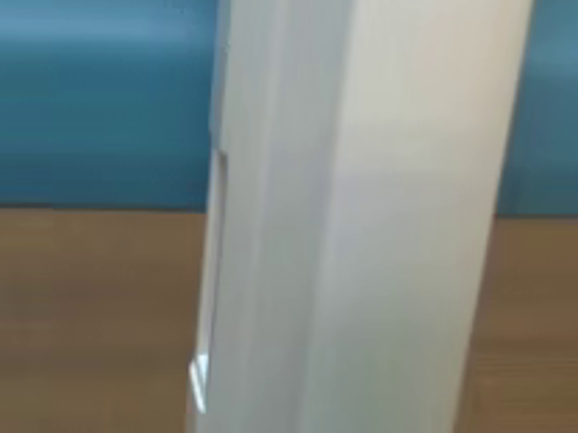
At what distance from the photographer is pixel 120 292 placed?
0.41 meters

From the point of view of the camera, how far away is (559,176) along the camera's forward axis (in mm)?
115

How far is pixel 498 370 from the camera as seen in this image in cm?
39.7

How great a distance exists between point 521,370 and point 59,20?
1.105 ft

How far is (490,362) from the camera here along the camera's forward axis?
1.317 ft

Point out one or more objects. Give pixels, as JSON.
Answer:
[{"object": "white pipette", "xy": [384, 112]}]

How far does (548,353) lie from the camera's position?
41.1cm

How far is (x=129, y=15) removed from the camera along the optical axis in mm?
99

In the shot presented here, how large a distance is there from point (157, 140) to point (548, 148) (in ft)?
0.16

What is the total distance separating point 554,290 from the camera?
449 mm

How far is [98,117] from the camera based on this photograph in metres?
0.10

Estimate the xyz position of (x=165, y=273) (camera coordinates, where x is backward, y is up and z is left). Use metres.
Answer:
(-0.420, -0.026, 0.058)

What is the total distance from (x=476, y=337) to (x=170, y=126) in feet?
1.09

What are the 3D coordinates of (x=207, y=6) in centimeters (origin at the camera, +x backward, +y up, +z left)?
(-10.0, 2.3, 0.9)
